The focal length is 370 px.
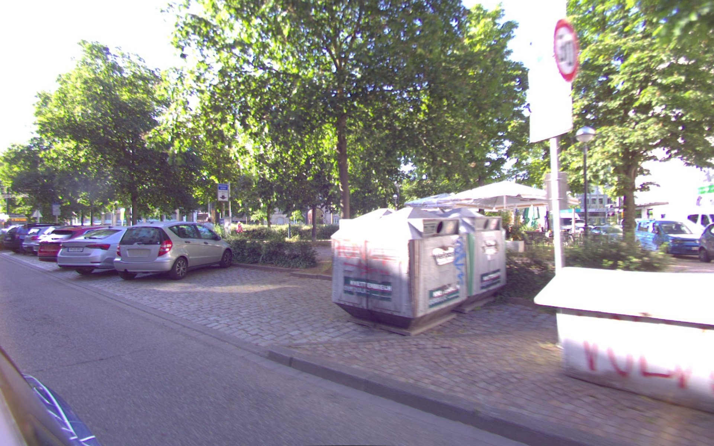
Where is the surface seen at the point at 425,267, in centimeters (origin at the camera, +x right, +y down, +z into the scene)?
(92, 55, 462)

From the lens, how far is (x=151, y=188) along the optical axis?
19.2 metres

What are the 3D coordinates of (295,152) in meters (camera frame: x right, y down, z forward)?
(-1.67, -2.01, 11.18)

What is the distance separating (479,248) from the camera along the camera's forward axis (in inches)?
227

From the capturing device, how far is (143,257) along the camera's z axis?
9.74 meters

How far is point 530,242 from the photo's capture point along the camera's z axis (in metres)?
6.97

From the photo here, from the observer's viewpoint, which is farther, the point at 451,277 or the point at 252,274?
the point at 252,274

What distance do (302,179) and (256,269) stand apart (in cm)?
327

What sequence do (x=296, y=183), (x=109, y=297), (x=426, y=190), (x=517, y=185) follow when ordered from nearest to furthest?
(x=109, y=297), (x=296, y=183), (x=517, y=185), (x=426, y=190)

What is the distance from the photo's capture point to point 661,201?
120ft

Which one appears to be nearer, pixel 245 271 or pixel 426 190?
pixel 245 271

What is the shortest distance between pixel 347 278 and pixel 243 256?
218 inches

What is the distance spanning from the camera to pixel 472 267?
5.62 meters

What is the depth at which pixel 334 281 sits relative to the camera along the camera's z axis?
9.04 meters

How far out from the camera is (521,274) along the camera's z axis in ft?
22.0

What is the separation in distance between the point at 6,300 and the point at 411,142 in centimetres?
952

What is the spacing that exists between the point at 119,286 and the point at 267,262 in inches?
165

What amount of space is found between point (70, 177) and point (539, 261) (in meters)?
23.4

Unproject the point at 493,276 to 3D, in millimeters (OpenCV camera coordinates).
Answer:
(2387, 895, 6250)

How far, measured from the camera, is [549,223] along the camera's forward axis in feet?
104

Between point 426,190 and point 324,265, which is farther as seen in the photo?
point 426,190

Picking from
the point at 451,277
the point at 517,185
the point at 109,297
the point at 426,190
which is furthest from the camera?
the point at 426,190

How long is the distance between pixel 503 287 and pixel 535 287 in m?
0.53
